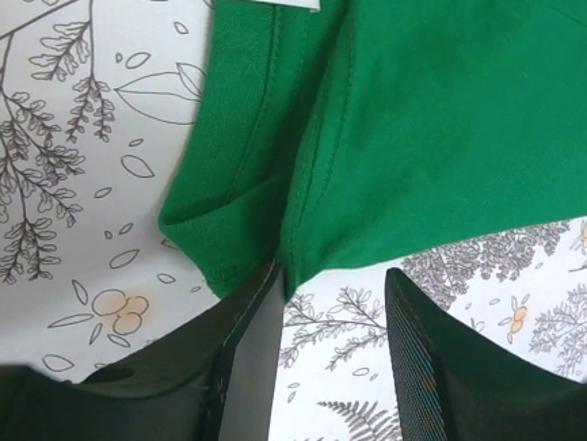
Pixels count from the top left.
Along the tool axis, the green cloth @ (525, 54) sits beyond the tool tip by eighty-five millimetres.
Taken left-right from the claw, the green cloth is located seventy millimetres right.
